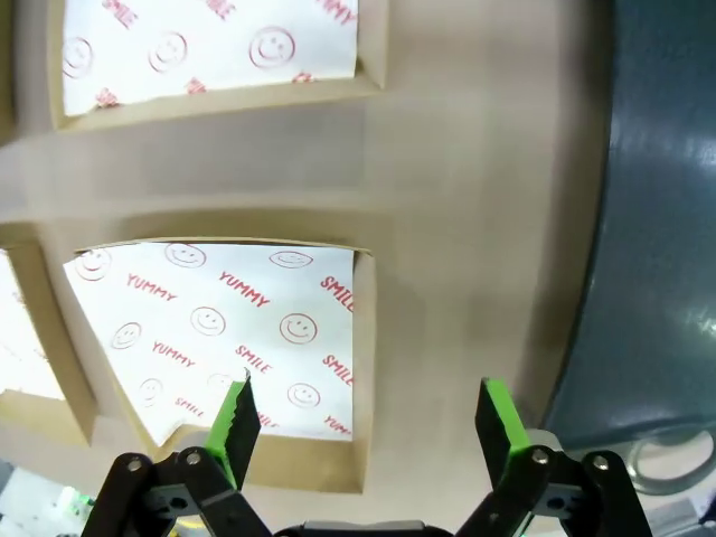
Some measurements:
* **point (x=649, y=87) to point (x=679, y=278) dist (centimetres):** 9.8
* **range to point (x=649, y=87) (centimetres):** 12.7
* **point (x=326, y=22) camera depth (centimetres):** 13.2
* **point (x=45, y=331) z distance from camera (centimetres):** 18.2
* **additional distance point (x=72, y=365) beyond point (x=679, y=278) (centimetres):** 4.5
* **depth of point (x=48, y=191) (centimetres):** 16.7
